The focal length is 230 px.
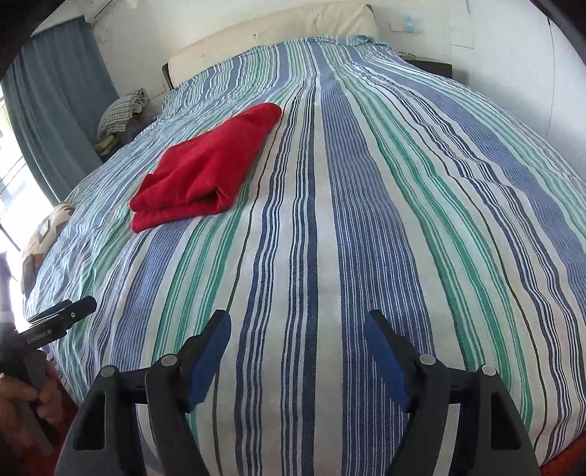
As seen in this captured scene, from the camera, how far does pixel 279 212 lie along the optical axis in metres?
0.190

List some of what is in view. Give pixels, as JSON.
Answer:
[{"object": "curtain", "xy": [54, 120]}, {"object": "pale headboard", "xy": [271, 34]}]

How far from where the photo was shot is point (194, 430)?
3.58 inches

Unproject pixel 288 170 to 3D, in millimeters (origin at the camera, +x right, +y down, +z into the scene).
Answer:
(-5, -70, 232)

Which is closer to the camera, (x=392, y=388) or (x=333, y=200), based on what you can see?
(x=392, y=388)

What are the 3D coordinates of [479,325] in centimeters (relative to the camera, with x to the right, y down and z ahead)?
(10.6, 4.7, 9.2)

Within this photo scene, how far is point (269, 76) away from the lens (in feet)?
3.195

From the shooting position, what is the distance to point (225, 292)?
0.149 meters

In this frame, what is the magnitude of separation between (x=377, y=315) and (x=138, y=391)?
105 millimetres

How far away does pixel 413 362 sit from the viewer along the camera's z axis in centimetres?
6.6

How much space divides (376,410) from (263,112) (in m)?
0.372

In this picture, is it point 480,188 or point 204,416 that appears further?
point 480,188

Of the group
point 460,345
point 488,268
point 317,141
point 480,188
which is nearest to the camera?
point 460,345

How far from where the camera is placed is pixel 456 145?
0.678 ft

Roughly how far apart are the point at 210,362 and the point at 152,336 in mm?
96

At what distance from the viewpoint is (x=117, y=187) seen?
0.444m

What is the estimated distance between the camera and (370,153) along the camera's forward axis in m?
0.226

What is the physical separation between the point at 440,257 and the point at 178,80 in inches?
81.91
